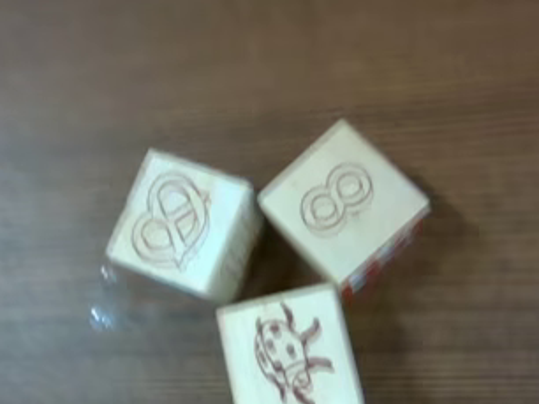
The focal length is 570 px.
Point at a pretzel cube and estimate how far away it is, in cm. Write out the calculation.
Location: (189, 226)
Edge pixels: (168, 283), (209, 170)
Size in the image = √((209 - 168)² + (283 - 170)²) = 120 px
Actual size ≈ 3.0 cm
Depth = focal length × actual size / size in the image = 570 × 3.0 / 120 = 14.2 cm
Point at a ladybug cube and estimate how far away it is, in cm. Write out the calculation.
Location: (286, 344)
Edge pixels: (227, 374), (352, 348)
Size in the image = √((352 - 227)² + (374 - 348)²) = 128 px
Actual size ≈ 3.0 cm
Depth = focal length × actual size / size in the image = 570 × 3.0 / 128 = 13.4 cm
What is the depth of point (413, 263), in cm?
16.2
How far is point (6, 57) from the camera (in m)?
0.20
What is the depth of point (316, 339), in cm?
13.3
